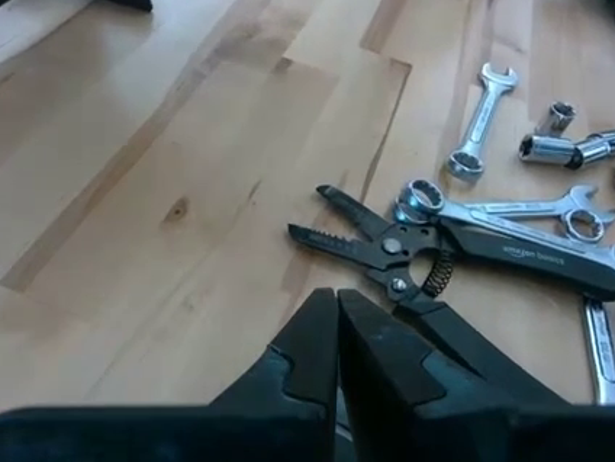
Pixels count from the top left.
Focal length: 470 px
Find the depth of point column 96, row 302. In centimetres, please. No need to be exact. ~19 cm
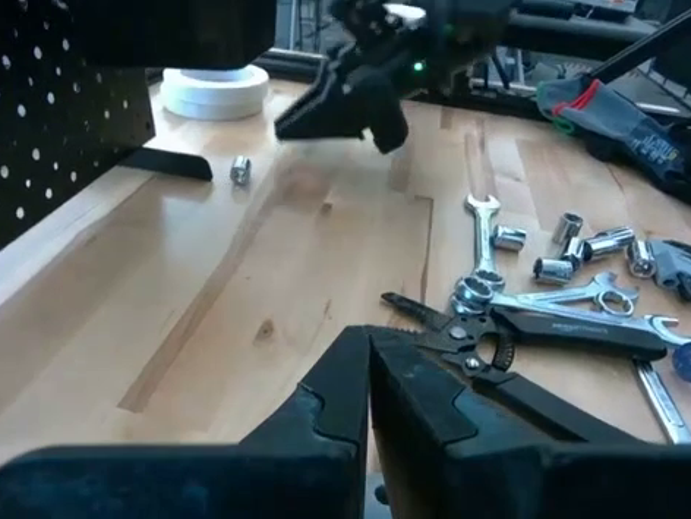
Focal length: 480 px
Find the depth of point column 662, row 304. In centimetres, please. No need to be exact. ~32 cm
